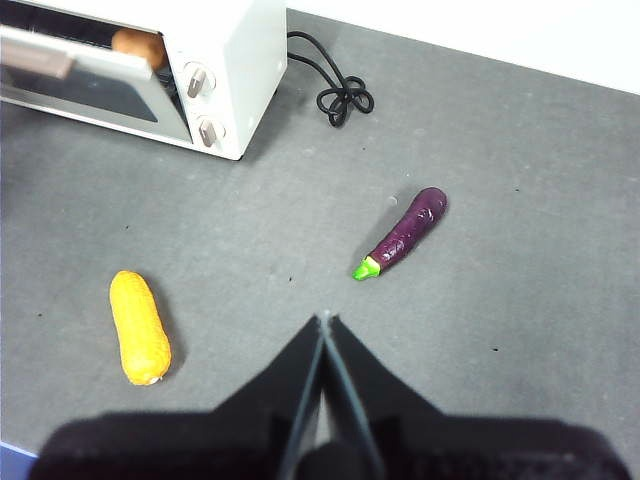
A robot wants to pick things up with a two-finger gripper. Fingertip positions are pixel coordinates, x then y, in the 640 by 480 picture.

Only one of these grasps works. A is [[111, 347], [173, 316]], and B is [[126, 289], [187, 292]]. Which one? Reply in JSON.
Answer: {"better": "A", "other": "finger_hits_object"}

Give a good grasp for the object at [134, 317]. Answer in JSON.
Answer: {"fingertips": [[112, 339], [171, 316]]}

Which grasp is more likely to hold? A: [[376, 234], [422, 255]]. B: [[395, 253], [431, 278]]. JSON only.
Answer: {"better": "A", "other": "finger_hits_object"}

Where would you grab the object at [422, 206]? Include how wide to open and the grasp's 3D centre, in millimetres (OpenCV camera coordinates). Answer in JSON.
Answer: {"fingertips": [[385, 229], [420, 252]], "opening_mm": 53, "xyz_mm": [94, 3, 567]}

